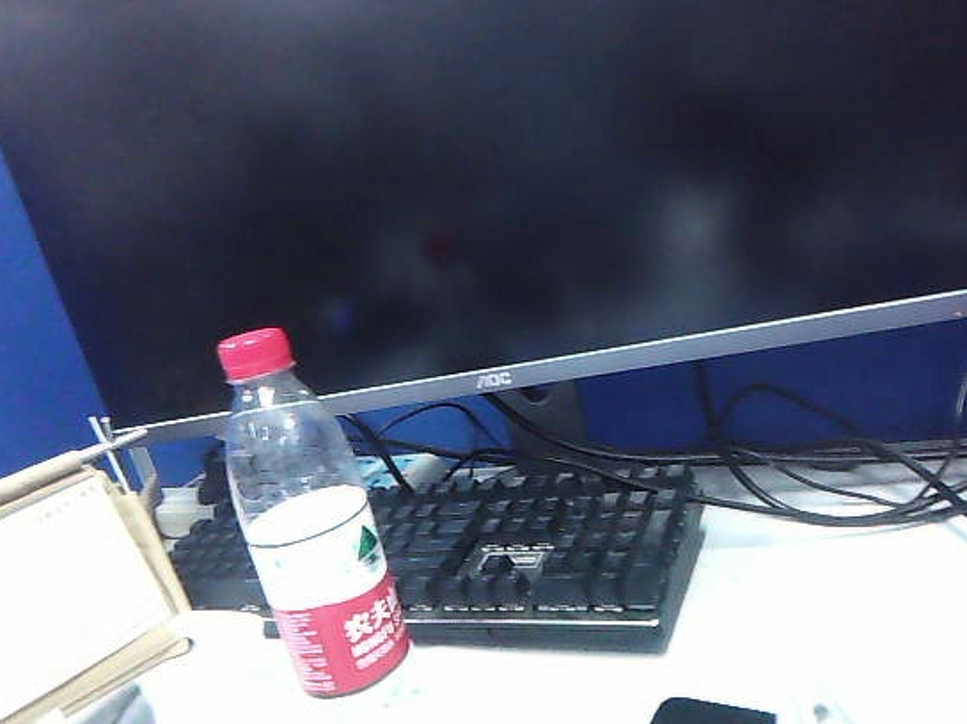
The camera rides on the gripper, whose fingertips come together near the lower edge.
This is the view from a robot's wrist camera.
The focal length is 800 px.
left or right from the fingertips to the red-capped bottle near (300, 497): Left
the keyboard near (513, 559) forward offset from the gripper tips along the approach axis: 315 mm
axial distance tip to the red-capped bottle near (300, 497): 243 mm
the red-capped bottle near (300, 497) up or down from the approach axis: Down
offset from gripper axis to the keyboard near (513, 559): 15 mm left / 283 mm down
